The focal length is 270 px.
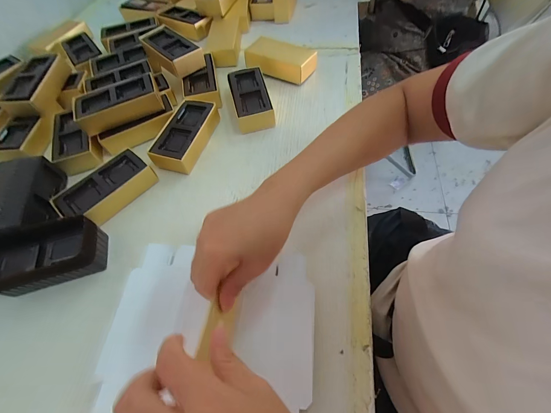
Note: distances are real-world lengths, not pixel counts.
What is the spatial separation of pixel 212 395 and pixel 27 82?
1.796ft

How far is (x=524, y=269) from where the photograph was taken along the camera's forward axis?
0.17 meters

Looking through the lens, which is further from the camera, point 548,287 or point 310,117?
point 310,117

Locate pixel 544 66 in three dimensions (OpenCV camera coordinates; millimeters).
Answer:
(186, -97, 186)

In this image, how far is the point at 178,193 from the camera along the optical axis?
14.62 inches

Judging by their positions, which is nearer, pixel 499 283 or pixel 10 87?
pixel 499 283

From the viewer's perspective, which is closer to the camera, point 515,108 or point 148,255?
point 515,108

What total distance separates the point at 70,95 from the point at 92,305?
0.35 meters

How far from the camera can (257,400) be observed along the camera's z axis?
0.508 feet

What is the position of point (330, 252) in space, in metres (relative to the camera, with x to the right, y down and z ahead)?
(0.062, 0.052, 0.304)

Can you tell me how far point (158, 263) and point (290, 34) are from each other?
554 mm

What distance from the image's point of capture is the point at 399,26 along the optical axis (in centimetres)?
75.2

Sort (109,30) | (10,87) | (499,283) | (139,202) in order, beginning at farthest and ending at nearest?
(109,30)
(10,87)
(139,202)
(499,283)

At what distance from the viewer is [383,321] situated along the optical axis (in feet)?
1.22

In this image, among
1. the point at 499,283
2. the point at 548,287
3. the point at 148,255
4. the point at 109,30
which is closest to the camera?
the point at 548,287

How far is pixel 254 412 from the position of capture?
0.15m

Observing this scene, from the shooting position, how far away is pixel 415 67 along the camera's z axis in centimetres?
71.9

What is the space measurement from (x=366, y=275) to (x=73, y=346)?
37.4cm

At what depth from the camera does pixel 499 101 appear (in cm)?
21.2

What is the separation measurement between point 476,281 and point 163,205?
0.35 meters

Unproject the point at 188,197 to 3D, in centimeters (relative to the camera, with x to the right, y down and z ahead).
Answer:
(-11.9, -1.2, 36.9)

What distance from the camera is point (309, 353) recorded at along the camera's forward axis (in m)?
0.24

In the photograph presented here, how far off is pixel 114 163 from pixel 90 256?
0.13m
